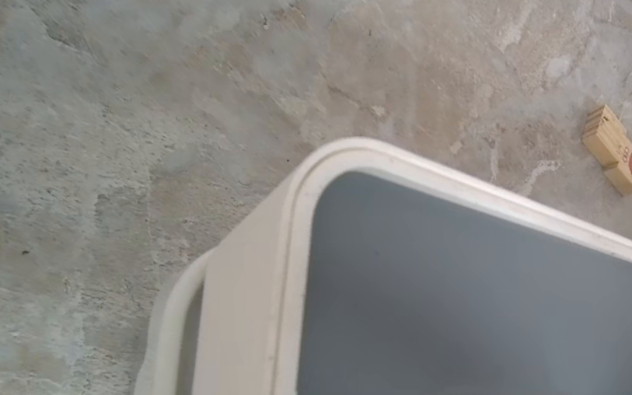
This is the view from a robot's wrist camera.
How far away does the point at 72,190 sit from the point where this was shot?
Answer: 22.8 centimeters
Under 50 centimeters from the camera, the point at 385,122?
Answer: yep
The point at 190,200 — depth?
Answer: 24.3 centimeters
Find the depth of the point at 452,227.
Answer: 11.4 centimeters
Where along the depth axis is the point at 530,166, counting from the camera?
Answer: 33.8 centimeters
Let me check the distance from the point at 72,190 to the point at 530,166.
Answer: 25.6 centimeters
